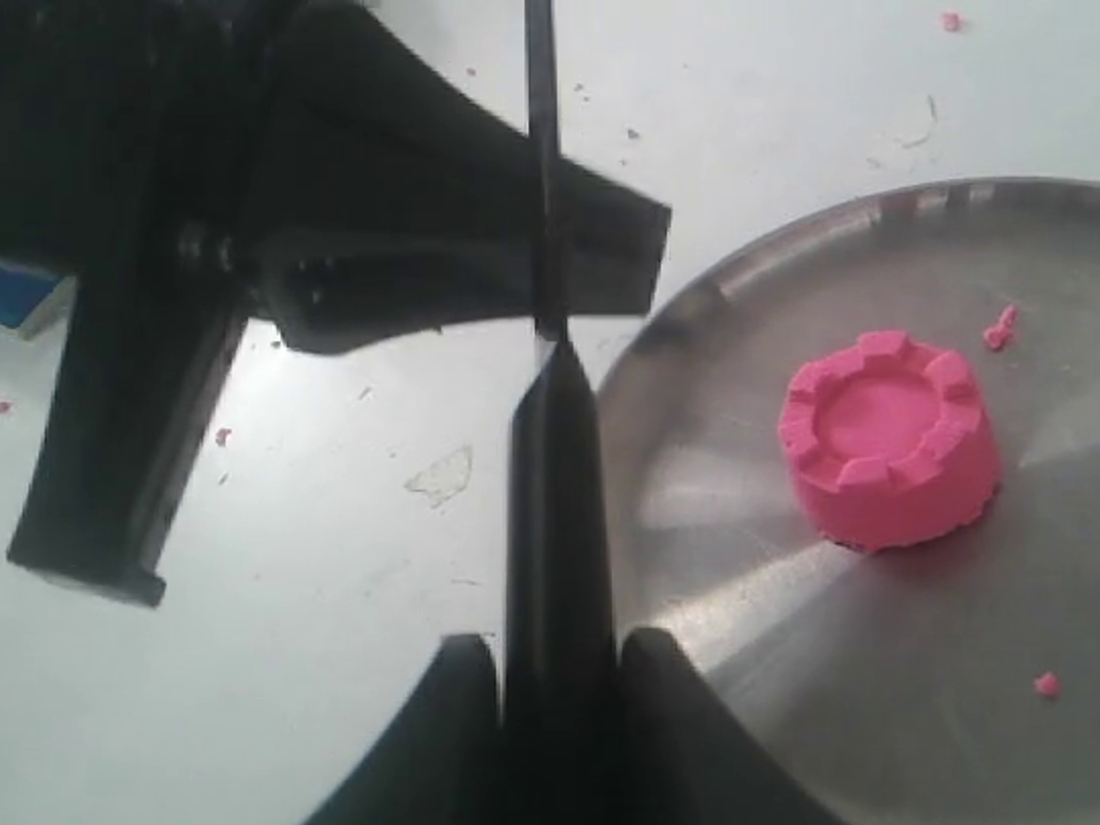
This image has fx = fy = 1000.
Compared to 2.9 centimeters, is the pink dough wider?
Yes
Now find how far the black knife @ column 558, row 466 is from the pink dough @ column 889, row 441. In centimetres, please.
23.6 centimeters
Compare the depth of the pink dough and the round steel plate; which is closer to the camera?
The round steel plate
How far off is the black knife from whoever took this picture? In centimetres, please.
11.9 centimeters
